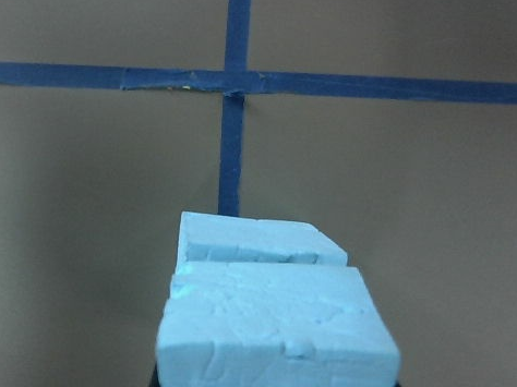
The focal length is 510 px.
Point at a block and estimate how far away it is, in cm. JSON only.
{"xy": [279, 353], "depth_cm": 12.1}
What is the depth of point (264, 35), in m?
0.225
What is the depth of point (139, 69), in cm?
22.3
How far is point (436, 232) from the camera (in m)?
0.241
